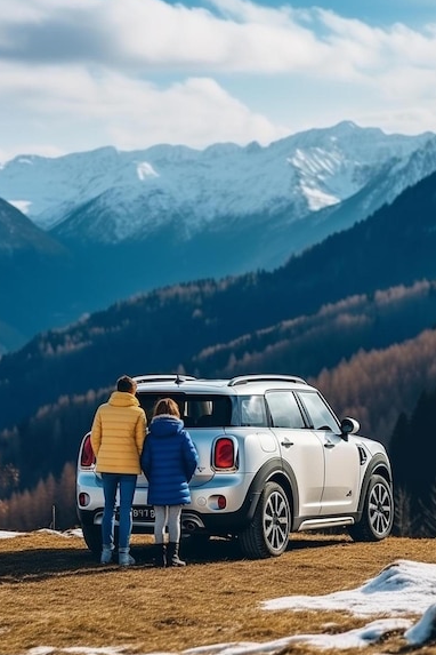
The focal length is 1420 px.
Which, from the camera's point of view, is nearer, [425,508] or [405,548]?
[405,548]

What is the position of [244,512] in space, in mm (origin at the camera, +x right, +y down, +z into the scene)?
(291, 2010, 15439)

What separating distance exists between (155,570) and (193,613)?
3.32 meters

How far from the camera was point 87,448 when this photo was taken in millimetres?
16436

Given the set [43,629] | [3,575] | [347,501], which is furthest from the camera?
[347,501]

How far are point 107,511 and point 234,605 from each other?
4.01 m

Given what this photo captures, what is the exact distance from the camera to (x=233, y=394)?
16.0 metres

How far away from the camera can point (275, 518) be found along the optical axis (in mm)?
16048

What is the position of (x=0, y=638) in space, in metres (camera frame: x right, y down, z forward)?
(-1.67, 2.38, 10.89)

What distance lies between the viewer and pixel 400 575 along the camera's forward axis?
1241cm

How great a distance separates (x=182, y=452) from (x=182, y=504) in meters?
0.57

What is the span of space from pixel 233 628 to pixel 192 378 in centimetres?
651

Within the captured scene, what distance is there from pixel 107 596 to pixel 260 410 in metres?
4.08

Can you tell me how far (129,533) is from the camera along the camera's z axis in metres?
15.5

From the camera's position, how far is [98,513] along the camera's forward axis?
1611 cm

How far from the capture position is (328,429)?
1760 cm

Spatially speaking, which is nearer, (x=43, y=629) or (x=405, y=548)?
(x=43, y=629)

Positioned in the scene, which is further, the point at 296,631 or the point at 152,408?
the point at 152,408

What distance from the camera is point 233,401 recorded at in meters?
15.9

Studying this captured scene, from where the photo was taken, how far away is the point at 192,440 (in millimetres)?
15602

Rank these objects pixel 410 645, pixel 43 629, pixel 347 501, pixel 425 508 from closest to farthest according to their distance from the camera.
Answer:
pixel 410 645
pixel 43 629
pixel 347 501
pixel 425 508

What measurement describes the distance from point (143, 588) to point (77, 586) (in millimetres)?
712

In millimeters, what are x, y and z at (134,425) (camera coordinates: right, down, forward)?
(-928, 1087, 15718)
